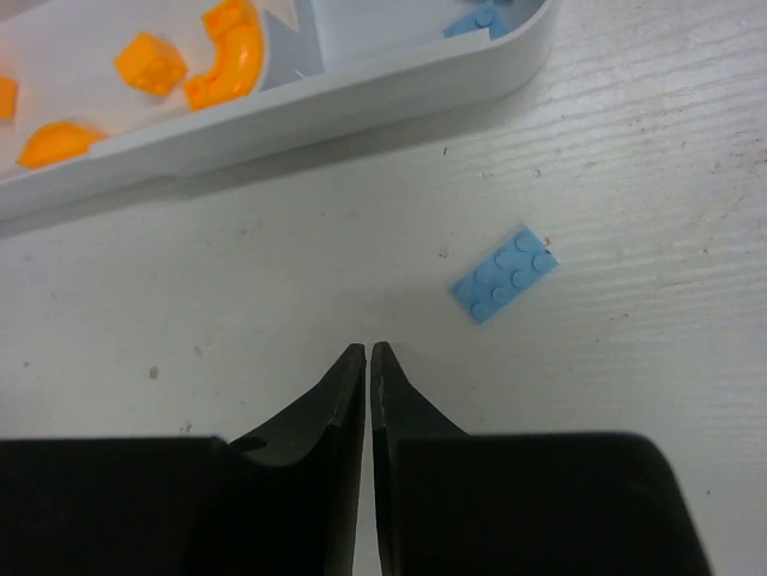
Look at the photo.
How far does the tiny blue plastic brick at <523, 261> extend at its longest? No need to be exact. Reply in plain English.
The true length of the tiny blue plastic brick at <523, 261>, not its pixel size, is 3cm.
I'd like to know the distance between the tiny blue plastic brick at <523, 261> and the shallow white plastic tray at <392, 69>. No need to be exact. Reply in plain English.
The direct distance between the tiny blue plastic brick at <523, 261> and the shallow white plastic tray at <392, 69> works out to 7cm.
Depth to the shallow white plastic tray at <392, 69>, please. No need to be exact. Reply in plain English.
From the lens, the shallow white plastic tray at <392, 69> is about 11cm away.
